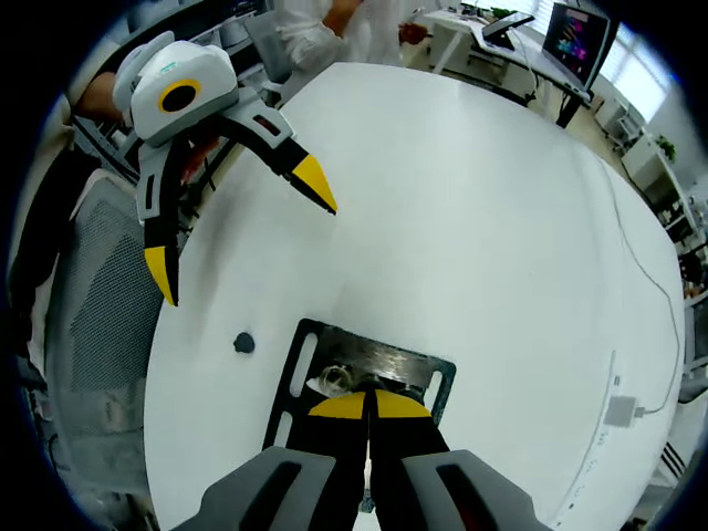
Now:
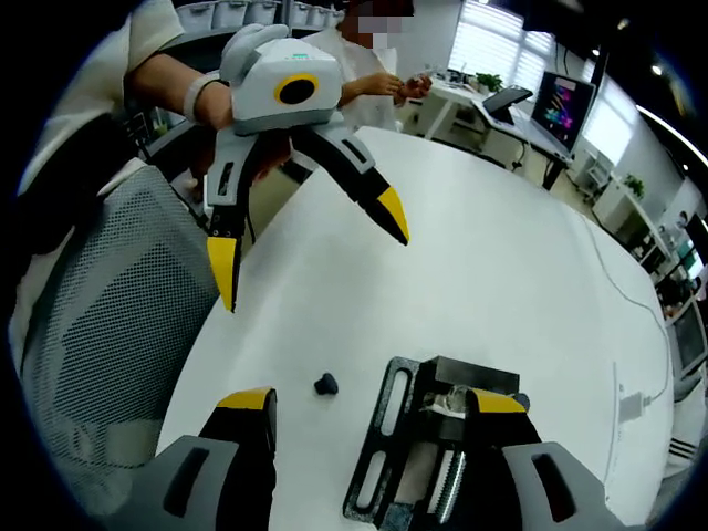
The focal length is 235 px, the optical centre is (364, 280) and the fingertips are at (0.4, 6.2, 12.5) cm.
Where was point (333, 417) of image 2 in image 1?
[248, 372]
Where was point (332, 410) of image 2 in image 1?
[248, 366]
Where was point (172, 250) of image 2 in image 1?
[134, 237]
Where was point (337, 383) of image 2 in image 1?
[253, 342]
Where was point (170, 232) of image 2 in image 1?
[130, 223]
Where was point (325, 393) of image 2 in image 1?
[240, 351]
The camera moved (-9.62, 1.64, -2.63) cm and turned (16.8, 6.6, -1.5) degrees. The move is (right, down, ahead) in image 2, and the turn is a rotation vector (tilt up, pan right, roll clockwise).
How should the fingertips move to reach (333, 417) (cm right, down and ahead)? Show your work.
Same point in image 1: (248, 372)
Lens distortion: too large to triangulate
Depth ≈ 16.1 cm
Right of the camera ≈ -2.5 cm
Down from the camera ≈ 10.8 cm
Offset = (right, down, depth) − fingertips = (-2.5, 10.8, 16.1) − (0.4, 6.2, 12.5) = (-2.9, 4.6, 3.6) cm
Would the fingertips close on that exact spot? no
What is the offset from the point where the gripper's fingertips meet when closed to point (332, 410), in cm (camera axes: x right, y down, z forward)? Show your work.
Same point in image 1: (248, 366)
Lens distortion: too large to triangulate
Depth ≈ 16.4 cm
Right of the camera ≈ -2.6 cm
Down from the camera ≈ 10.3 cm
Offset = (right, down, depth) − fingertips = (-2.6, 10.3, 16.4) − (0.4, 6.2, 12.5) = (-3.0, 4.1, 3.9) cm
Would the fingertips close on that exact spot? no
